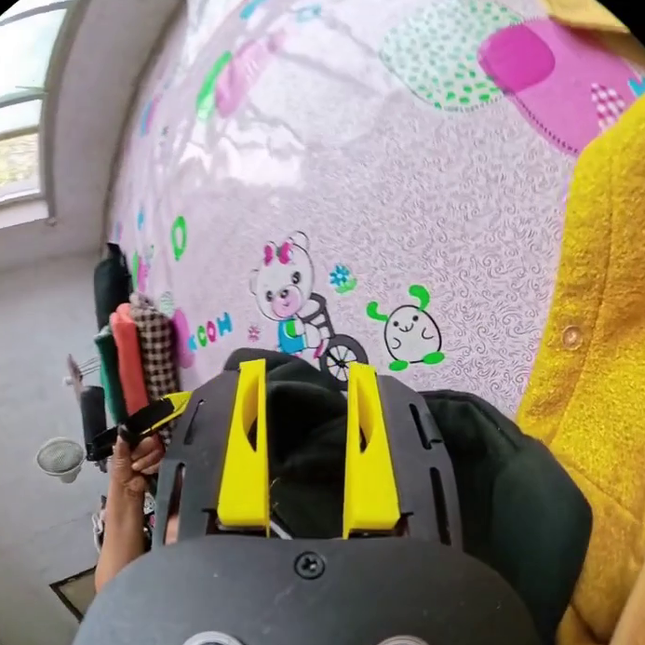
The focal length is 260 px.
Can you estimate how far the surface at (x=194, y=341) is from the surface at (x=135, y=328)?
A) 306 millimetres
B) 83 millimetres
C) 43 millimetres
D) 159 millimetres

D

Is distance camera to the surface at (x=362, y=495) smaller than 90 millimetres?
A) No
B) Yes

B

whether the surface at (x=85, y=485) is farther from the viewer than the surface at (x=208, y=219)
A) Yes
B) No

A

